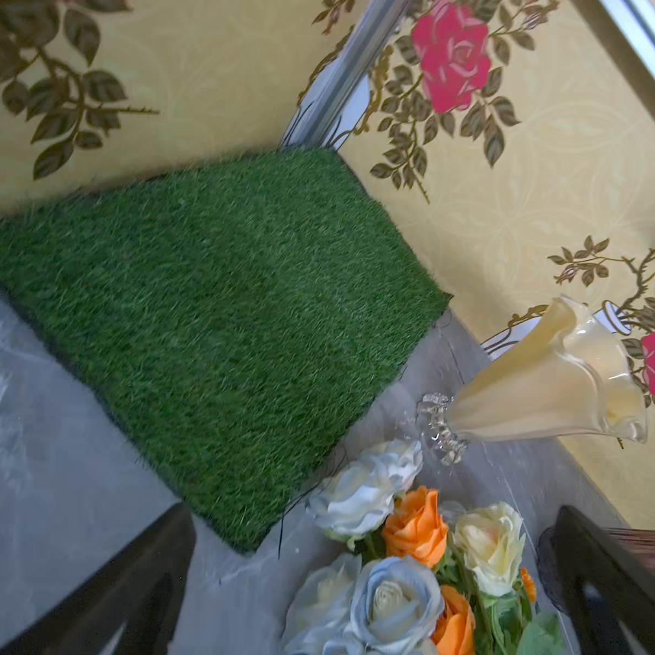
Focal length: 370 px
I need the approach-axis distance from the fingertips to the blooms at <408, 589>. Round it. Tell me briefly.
0.10 metres more.
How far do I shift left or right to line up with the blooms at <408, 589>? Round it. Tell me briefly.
Estimate: 0.03 metres right.
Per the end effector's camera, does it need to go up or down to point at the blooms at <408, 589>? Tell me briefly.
It's down.
